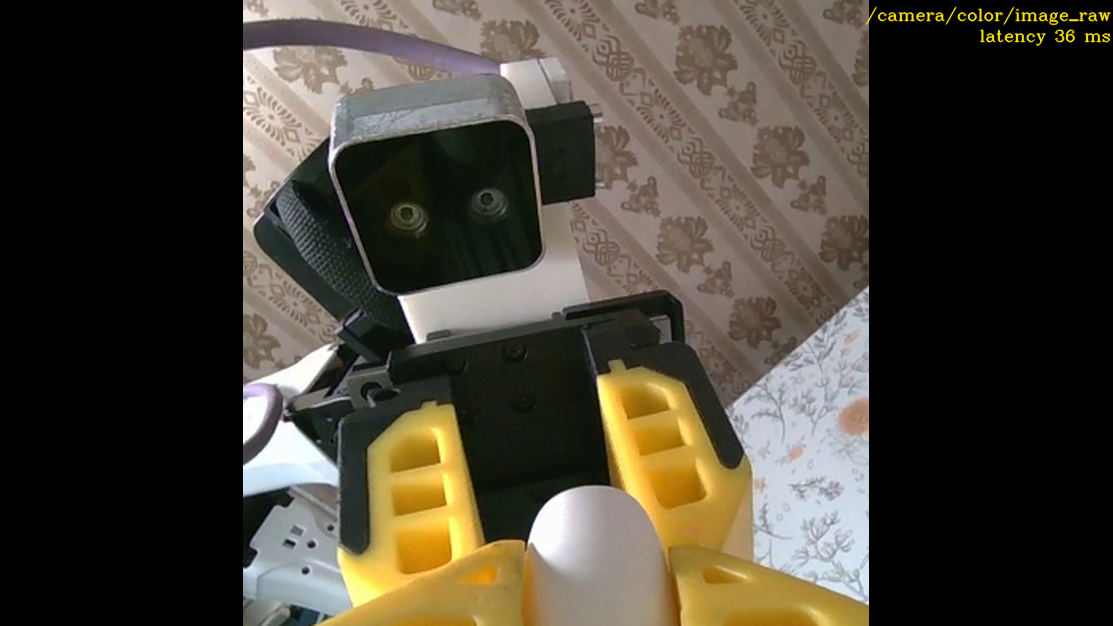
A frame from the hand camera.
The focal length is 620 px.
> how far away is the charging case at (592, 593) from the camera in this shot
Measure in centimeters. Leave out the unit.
7.6
